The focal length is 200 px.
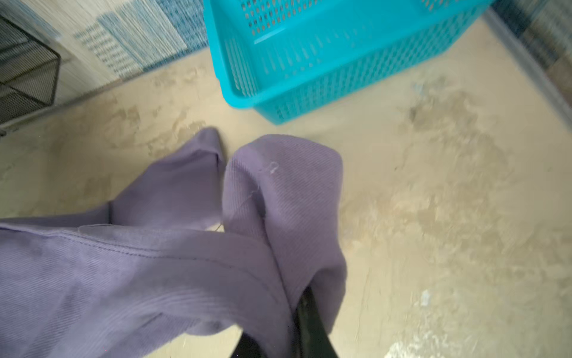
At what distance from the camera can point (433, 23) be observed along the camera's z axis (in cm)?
20.2

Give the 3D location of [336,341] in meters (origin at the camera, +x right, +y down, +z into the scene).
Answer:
(0.061, 0.174, 0.228)

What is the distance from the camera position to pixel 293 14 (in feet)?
1.254

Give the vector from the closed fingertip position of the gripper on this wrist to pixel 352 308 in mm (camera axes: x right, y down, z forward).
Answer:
(81, 92, 139)

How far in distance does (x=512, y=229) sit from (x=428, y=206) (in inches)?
3.14

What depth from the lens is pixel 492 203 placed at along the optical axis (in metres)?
0.230

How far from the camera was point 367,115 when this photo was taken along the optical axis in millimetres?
301

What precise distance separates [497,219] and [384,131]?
155mm

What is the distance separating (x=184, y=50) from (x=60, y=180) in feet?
1.269

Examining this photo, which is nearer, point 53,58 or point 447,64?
point 447,64

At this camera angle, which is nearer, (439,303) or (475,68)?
(439,303)

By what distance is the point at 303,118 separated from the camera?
327 mm

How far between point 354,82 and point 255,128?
16.7 cm

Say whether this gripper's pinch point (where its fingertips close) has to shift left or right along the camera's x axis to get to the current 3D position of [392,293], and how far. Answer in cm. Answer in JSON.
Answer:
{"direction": "right", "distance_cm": 12.5}

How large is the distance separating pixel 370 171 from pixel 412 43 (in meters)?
0.151

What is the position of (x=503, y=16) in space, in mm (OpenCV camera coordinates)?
(370, -251, 336)

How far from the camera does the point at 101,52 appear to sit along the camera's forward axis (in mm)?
460

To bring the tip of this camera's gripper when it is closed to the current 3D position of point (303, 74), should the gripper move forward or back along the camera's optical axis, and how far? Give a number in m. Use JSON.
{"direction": "forward", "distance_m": 0.123}

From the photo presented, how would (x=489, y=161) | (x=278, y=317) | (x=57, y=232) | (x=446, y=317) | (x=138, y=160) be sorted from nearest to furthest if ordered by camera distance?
(x=278, y=317), (x=57, y=232), (x=446, y=317), (x=489, y=161), (x=138, y=160)

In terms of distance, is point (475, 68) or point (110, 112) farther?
point (110, 112)

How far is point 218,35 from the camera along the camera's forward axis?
28.0 centimetres

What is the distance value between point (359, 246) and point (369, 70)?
0.214 metres

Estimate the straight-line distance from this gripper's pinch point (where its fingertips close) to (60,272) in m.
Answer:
0.167

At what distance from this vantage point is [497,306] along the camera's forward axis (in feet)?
0.669

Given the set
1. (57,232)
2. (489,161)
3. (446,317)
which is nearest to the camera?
(57,232)

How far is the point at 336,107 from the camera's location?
318 millimetres

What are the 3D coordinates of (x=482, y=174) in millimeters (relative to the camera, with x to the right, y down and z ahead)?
(241, -3, 241)
